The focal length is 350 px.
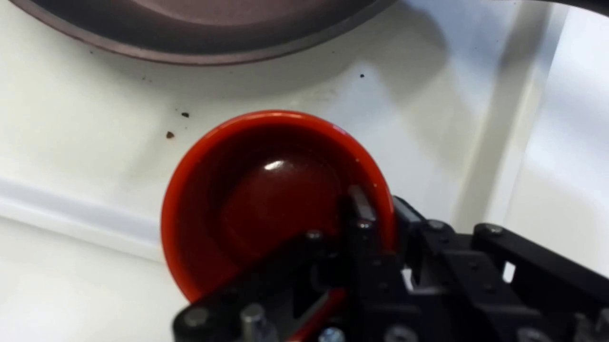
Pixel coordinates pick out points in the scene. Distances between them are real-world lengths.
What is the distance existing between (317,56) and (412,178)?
0.107 metres

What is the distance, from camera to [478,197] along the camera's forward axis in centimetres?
23.3

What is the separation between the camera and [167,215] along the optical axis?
14.6 centimetres

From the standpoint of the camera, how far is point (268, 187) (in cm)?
19.8

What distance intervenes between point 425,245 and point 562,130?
0.195 meters

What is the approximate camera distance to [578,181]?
0.807 feet

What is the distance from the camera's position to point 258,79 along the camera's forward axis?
0.784 feet

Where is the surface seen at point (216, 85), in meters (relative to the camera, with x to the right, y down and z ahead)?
(-0.061, -0.059, 0.238)

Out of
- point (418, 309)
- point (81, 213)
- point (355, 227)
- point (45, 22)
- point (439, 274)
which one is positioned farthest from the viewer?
point (81, 213)

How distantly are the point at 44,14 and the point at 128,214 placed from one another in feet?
0.417

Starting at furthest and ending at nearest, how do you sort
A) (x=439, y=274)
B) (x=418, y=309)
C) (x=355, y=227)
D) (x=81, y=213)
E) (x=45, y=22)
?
(x=81, y=213) > (x=45, y=22) > (x=355, y=227) > (x=439, y=274) > (x=418, y=309)

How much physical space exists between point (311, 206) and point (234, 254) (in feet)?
0.164

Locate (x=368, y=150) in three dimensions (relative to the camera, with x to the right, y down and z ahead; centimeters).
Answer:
(4.4, -1.5, 24.2)

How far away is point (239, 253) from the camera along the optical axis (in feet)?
0.635

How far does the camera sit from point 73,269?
0.242 m

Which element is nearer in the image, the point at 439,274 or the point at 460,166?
the point at 439,274

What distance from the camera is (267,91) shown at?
0.785 feet

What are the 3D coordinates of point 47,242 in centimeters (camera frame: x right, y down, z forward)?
(-17.8, 4.9, 24.1)

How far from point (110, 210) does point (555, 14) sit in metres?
0.321

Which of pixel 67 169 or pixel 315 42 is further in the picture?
pixel 67 169

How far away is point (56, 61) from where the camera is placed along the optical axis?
0.777 ft

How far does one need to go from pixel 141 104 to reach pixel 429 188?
20.7 centimetres
